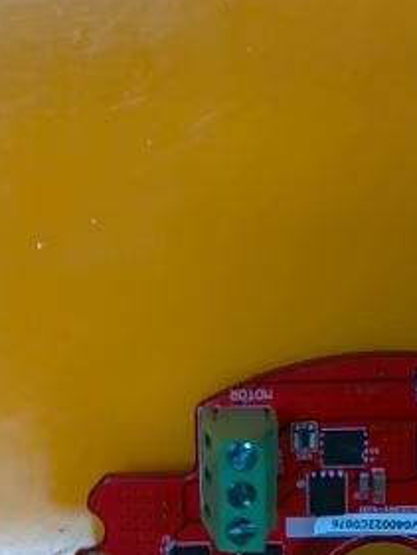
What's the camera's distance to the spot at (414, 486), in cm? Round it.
roughly 11 cm

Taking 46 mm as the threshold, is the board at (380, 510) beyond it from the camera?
yes

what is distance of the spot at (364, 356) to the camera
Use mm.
roughly 111 mm

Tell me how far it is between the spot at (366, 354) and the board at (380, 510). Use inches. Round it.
roughly 1 in

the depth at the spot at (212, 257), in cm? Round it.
roughly 11 cm

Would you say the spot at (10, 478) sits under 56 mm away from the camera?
no

